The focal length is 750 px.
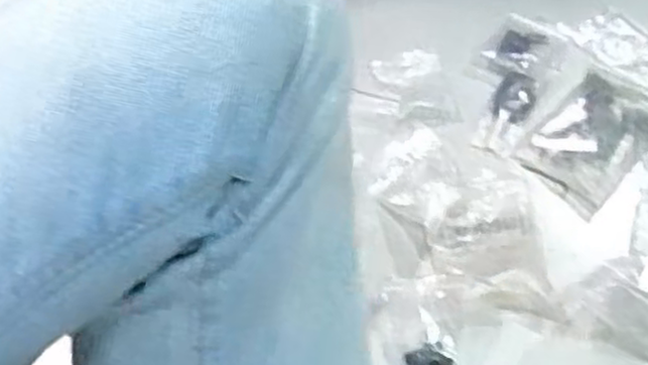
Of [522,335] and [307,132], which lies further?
[522,335]

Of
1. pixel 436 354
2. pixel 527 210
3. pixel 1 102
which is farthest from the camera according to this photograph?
pixel 527 210

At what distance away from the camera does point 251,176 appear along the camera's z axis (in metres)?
0.274

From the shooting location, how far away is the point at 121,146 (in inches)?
9.88

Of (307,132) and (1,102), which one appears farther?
(307,132)

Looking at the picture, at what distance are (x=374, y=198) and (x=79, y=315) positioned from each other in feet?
1.332

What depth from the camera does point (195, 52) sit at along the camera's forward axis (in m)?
0.253

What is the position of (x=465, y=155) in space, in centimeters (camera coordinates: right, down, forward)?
(13.0, -2.5, 69.2)

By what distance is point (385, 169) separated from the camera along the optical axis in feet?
2.243

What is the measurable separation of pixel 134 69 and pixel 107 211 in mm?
49

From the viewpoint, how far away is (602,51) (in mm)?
752

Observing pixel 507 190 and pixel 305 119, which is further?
pixel 507 190

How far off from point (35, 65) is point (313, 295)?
174 mm

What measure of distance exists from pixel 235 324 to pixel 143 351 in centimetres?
4.1

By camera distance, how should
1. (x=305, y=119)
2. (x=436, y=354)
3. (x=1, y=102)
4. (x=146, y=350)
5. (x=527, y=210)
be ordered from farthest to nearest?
(x=527, y=210)
(x=436, y=354)
(x=146, y=350)
(x=305, y=119)
(x=1, y=102)

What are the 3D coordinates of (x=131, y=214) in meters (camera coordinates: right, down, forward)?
(-0.066, 0.011, 0.258)

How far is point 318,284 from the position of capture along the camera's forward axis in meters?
0.366

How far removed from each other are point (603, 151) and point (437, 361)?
25.8 cm

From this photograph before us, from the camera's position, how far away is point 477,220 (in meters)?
0.659

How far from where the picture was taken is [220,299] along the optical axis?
0.301 m

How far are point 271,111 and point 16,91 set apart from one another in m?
0.084

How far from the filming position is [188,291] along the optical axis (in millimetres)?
297

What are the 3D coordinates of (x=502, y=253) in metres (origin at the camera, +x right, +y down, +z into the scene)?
(0.154, 0.061, 0.648)
